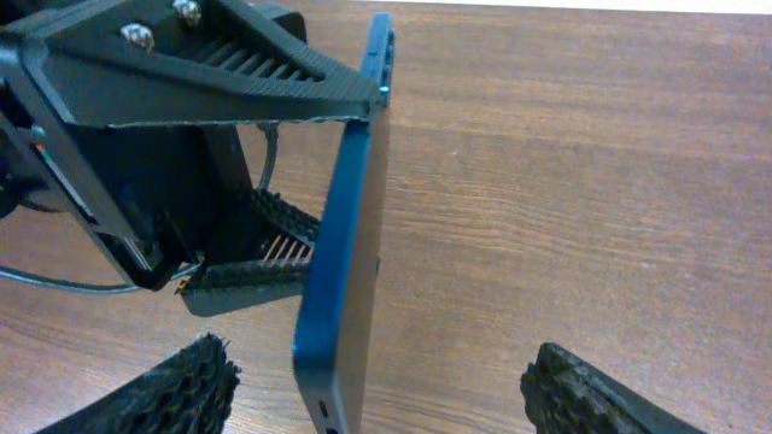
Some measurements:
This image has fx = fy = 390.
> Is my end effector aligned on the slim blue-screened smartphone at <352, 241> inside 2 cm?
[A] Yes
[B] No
B
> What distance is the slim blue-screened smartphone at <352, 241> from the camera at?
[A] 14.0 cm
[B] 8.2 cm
B
